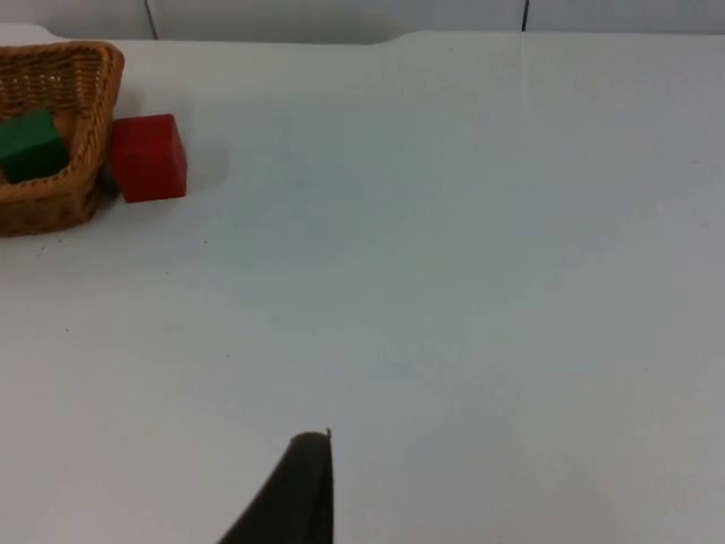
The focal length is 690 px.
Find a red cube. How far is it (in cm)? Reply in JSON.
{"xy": [148, 156], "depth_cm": 54.1}
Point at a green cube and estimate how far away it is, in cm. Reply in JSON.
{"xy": [31, 143], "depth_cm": 52.5}
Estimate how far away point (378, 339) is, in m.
0.476
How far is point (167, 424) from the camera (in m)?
0.442
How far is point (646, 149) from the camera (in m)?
0.593
